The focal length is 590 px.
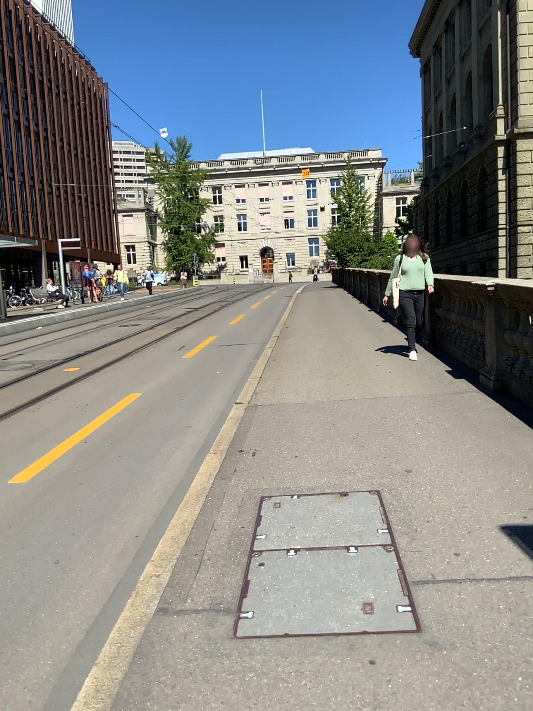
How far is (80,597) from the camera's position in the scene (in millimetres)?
2824

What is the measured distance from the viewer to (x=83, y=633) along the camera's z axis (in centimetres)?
251

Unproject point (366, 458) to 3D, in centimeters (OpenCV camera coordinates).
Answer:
(70, 74, 417)

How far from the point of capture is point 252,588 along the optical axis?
8.54 feet

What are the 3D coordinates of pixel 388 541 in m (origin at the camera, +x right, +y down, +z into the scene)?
(0.60, 0.93, 2.91)

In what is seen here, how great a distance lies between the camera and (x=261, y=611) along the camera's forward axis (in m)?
2.42

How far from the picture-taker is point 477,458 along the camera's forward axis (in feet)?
13.3

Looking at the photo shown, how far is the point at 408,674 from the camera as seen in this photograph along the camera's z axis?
6.51 ft

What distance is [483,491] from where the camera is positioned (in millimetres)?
3439

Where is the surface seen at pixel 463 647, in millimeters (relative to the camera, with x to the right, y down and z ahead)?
(697, 1043, 2100)

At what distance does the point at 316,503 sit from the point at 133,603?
4.10ft

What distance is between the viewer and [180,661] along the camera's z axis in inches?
84.5

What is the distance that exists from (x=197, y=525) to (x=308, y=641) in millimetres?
1321

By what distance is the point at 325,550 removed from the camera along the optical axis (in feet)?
9.49

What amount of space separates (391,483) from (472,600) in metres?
1.31
